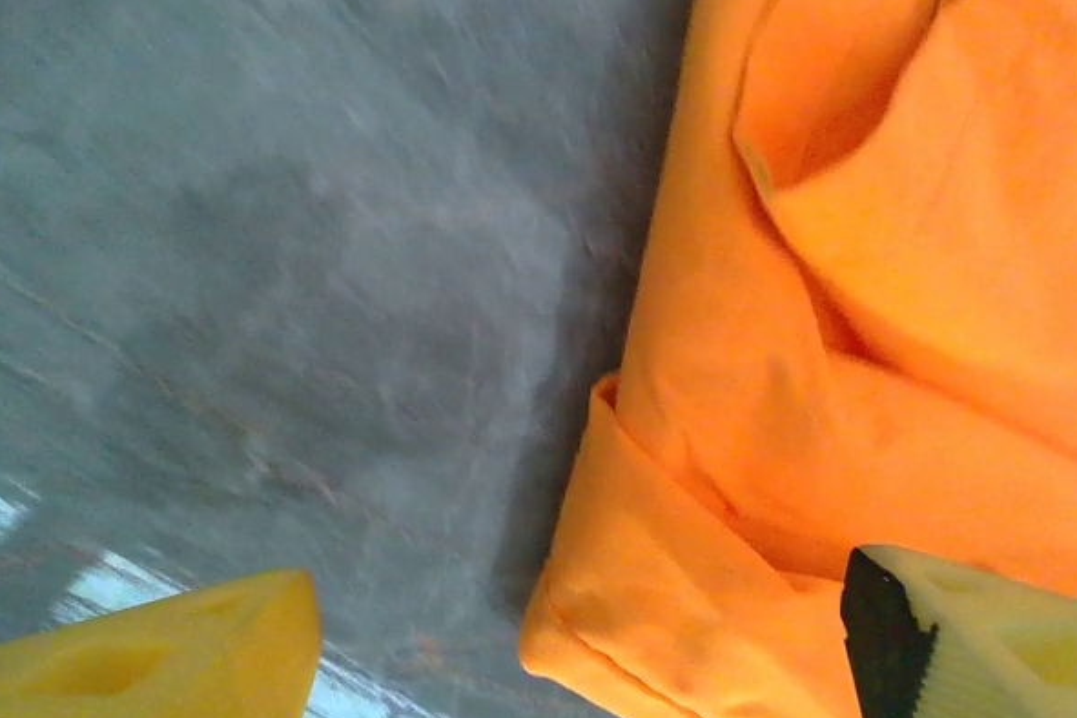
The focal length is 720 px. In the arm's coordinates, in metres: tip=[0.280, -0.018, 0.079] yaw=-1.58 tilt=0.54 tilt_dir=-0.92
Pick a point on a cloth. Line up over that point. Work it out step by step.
Cloth: at (895, 341)
Going straight down, the gripper lands at: (445, 443)
Error right in the image ≈ 0.099 m
Error up in the image ≈ 0.019 m
Image right, in the arm's axes = (cos(yaw), sin(yaw)) = (cos(-1.58), sin(-1.58)) = (-0.009, -1.000)
Image up, in the arm's axes = (-sin(yaw), cos(yaw)) = (1.000, -0.009)
Move = error right × image right + error up × image up = 0.099 × (-0.009, -1.000) + 0.019 × (1.000, -0.009) = (0.018, -0.099) m
New position = tip + move = (0.280, -0.018) + (0.018, -0.099) = (0.298, -0.117) m
Length of the move = √(0.018² + (-0.099)²) = 0.101 m
Lined up already (within 0.02 m)? 0.101 ≥ 0.02, so no
